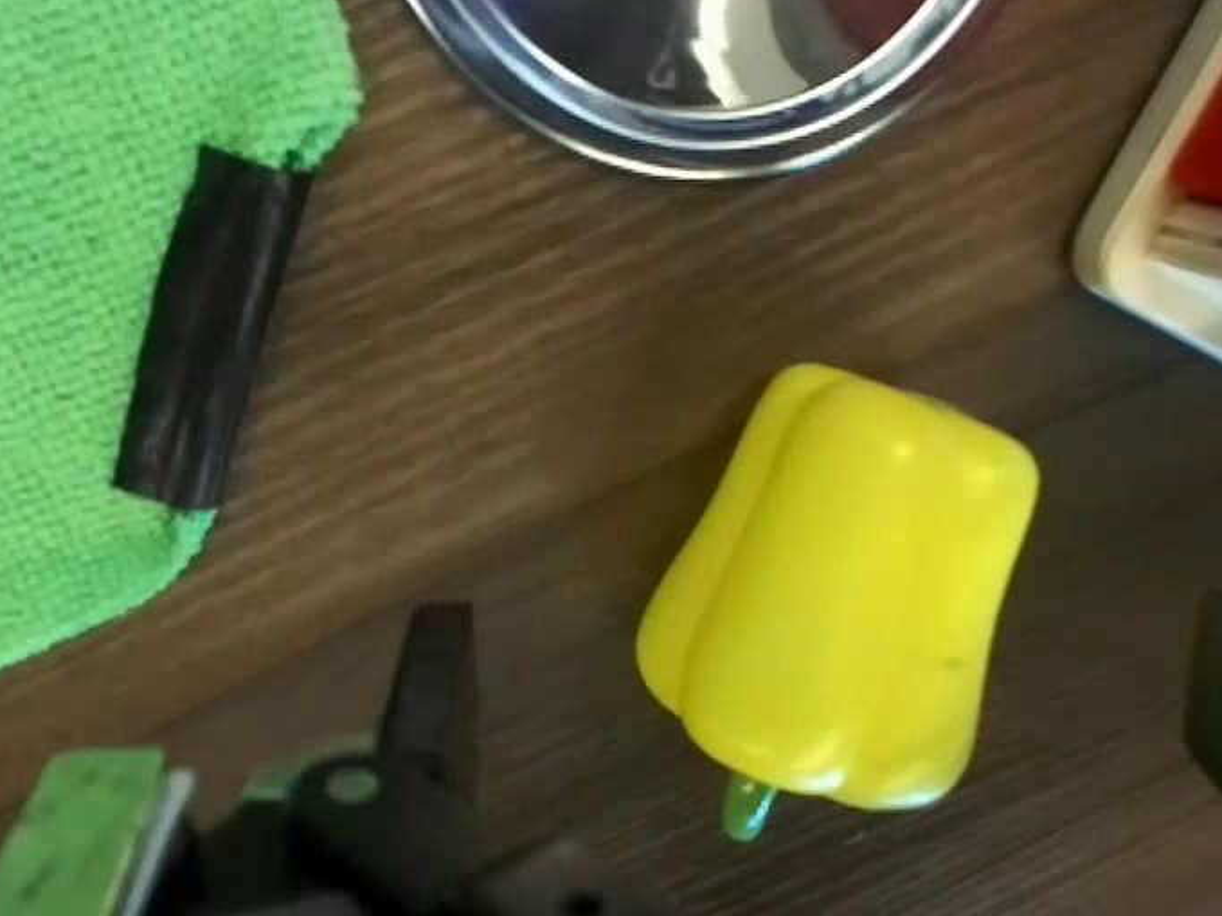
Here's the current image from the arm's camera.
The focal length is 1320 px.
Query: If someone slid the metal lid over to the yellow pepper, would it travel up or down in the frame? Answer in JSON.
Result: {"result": "down"}
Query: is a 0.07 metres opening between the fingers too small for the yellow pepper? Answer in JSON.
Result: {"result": false}
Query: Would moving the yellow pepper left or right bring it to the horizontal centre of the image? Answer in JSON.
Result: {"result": "left"}
